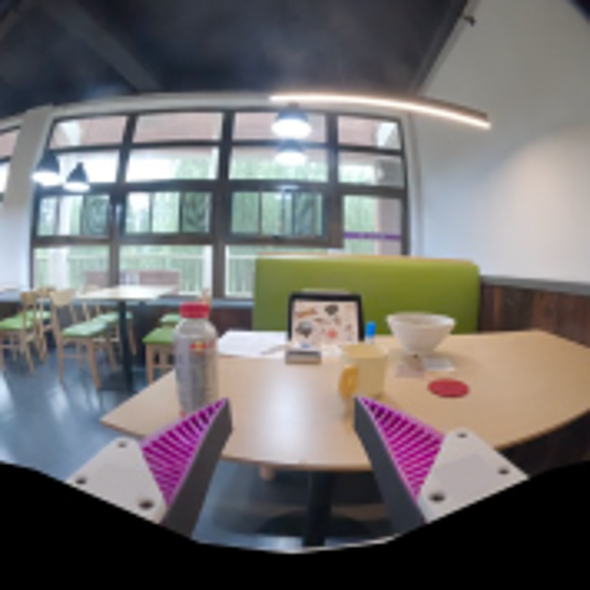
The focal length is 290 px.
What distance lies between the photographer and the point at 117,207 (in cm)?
284.6

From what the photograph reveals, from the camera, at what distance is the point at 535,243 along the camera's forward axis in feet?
4.078

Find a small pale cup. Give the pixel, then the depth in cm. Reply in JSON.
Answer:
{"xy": [369, 359], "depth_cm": 47.8}

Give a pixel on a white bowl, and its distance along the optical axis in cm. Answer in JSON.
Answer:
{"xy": [422, 336], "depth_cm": 68.8}

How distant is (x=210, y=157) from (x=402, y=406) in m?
3.486

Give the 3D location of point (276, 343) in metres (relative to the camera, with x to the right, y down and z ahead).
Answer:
(-0.058, 0.153, 0.915)

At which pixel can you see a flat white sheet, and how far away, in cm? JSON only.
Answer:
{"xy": [250, 346], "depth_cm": 86.5}

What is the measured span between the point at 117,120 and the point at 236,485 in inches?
158.73

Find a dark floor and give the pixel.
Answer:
(4, 419)

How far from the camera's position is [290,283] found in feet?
5.097

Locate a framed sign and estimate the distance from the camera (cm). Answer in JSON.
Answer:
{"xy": [323, 323], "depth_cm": 97.9}

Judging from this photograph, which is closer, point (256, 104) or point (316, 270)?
point (316, 270)

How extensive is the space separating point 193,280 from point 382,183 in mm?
2601

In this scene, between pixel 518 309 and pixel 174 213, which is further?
pixel 174 213

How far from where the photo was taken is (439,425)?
0.367m

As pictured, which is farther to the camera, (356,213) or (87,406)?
(356,213)

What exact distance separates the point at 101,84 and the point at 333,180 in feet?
10.871

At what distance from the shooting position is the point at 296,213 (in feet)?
10.908

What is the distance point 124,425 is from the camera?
1.122ft

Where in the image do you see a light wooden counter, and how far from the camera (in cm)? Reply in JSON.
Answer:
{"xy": [286, 412], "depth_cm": 45.2}

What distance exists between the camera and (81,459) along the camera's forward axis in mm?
1089

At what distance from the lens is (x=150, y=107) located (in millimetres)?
2698

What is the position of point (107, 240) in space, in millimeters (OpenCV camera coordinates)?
(-2222, -640, 2869)
